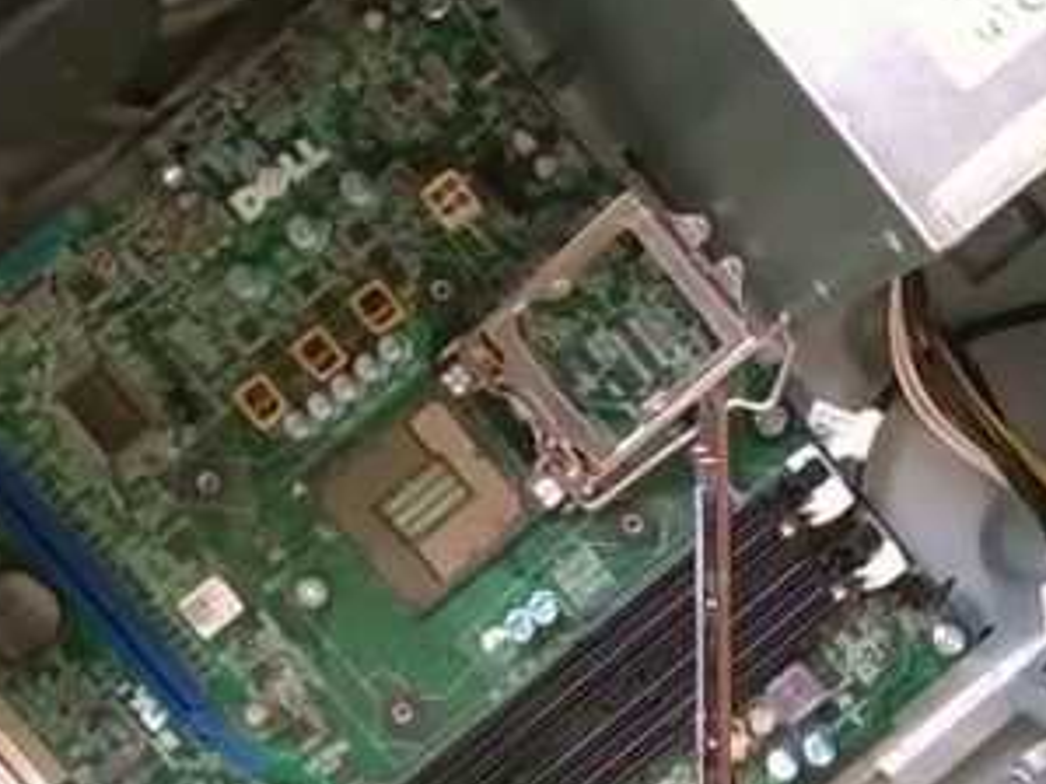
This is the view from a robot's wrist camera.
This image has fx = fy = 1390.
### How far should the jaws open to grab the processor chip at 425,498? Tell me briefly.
1.5 inches, roughly.

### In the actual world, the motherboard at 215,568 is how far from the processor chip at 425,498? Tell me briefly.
Roughly 2.2 inches in a straight line.

